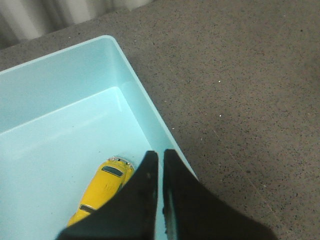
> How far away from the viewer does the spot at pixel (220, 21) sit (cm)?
50 centimetres
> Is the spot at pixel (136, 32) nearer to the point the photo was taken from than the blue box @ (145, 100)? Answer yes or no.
no
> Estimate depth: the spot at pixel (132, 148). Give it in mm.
352 millimetres
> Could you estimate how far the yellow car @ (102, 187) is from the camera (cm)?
28 centimetres
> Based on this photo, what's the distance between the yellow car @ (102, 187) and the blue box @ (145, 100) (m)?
0.11 metres
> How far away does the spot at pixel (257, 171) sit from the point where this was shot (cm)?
34 centimetres
